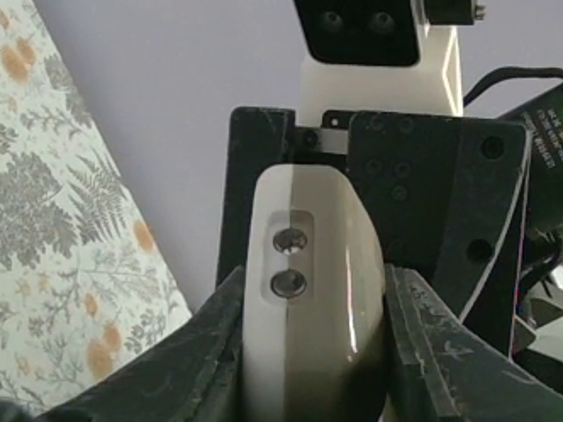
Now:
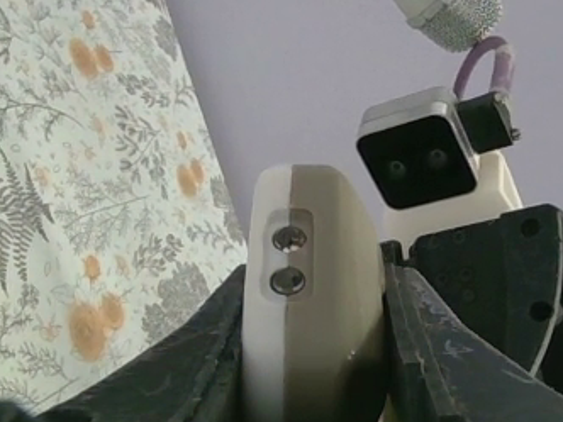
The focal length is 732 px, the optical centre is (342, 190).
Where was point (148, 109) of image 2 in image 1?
out of view
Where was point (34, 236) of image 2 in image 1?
out of view
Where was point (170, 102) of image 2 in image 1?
out of view
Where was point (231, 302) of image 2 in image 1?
on the gripper
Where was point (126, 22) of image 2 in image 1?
out of view
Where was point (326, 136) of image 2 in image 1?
out of view
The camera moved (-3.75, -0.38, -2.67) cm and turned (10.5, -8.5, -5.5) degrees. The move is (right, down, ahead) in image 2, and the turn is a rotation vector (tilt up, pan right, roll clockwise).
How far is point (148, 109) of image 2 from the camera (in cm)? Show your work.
Same point in image 1: out of view, so can't triangulate
Depth ≈ 76.6 cm
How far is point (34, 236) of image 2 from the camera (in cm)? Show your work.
Same point in image 1: out of view, so can't triangulate
Depth ≈ 51.9 cm
